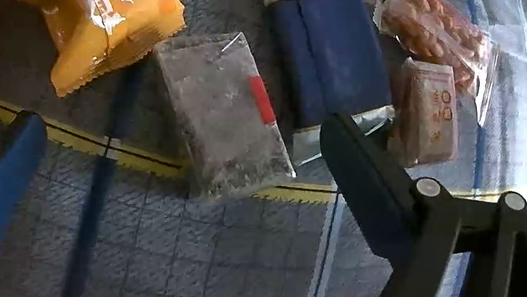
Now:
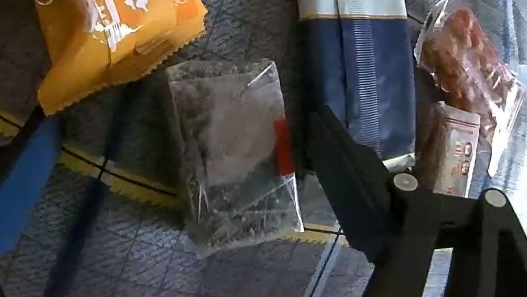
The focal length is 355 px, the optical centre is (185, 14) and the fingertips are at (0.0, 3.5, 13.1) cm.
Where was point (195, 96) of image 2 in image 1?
[179, 64]
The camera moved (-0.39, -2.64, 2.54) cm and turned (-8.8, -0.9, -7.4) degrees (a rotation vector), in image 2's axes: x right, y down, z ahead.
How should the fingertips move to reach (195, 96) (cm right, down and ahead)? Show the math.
Same point in image 1: (179, 64)
Lens distortion: small
Without the rotation = (179, 64) rotated by (8.8, 0.9, 7.4) degrees = (182, 8)
Shift in y = 8 - 96 = -88 px
Pixels from centre = 8 - 14 = -6 px
Depth = (focal length * move down - pixels from centre * move ahead) / shift = (355 * (-2.64) - (-6) * 2.54) / (-88) = (-937.2 - (-15.24)) / (-88) = -921.96 / (-88) = 10.5 cm
Right of the camera = (x - centre x) * depth / focal length = (195 - 185) * 10.5 / 355 = 0.3 cm
Down from the camera = (y - centre y) * depth / focal length = (96 - 14) * 10.5 / 355 = 2.4 cm
From the fingertips = (right, down, depth) - fingertips = (0.3, 2.4, 10.5) - (0.0, 3.5, 13.1) = (0.3, -1.1, -2.6) cm
Would closing now pinch that exact spot? maybe
